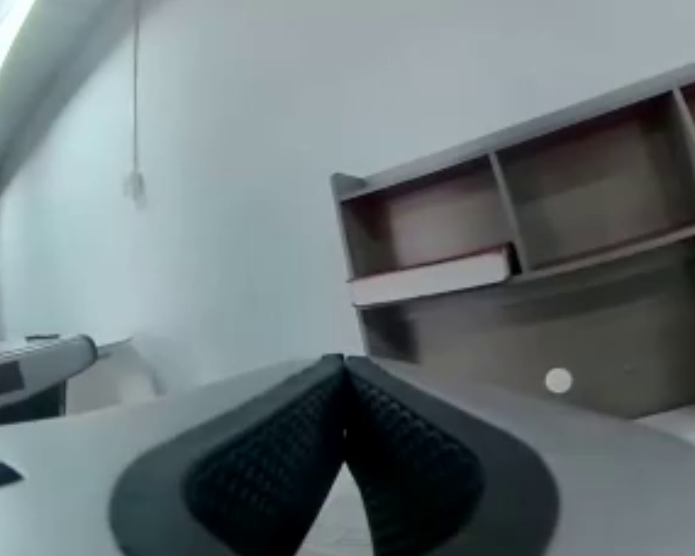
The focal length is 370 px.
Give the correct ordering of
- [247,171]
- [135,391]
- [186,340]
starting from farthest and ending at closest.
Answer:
[135,391] > [186,340] > [247,171]

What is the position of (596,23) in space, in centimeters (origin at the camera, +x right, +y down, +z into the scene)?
(50.7, -47.8, 53.2)

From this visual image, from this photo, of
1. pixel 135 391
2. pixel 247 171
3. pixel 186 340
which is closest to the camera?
pixel 247 171

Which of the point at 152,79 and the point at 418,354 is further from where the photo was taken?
the point at 152,79

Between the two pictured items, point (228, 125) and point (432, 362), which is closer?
point (432, 362)

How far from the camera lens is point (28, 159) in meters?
2.602

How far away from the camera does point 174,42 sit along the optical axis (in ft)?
4.199

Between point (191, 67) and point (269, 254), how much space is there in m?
0.859

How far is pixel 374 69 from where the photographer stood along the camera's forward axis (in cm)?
80.6

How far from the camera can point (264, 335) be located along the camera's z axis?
1063 millimetres

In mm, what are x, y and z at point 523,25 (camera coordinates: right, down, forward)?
(379, -512, 609)

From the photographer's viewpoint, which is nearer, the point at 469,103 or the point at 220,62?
the point at 469,103

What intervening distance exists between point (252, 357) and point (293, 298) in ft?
0.826

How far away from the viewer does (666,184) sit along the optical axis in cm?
50.9

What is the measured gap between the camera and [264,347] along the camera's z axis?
1.069 m

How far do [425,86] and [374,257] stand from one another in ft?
1.327

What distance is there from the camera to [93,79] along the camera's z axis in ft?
5.753

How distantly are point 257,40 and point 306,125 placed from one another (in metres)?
0.409

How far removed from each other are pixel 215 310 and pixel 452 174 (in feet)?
2.838

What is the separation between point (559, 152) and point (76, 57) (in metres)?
3.044

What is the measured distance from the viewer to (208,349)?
1211 millimetres

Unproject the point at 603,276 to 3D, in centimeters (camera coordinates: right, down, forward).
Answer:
(44.9, 1.6, 58.4)

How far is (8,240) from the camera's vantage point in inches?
120.01
